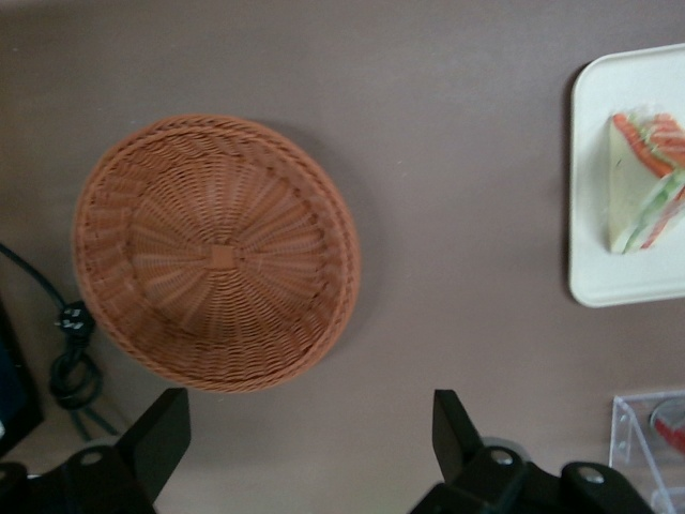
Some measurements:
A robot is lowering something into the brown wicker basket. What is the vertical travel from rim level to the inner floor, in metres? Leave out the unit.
0.043
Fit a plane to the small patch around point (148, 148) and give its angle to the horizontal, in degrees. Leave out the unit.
58
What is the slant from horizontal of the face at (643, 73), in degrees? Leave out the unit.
1
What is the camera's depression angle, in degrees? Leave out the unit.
74
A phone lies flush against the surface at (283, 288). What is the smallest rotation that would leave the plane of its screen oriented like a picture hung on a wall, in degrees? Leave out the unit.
88
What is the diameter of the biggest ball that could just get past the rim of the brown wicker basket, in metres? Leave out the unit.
0.276
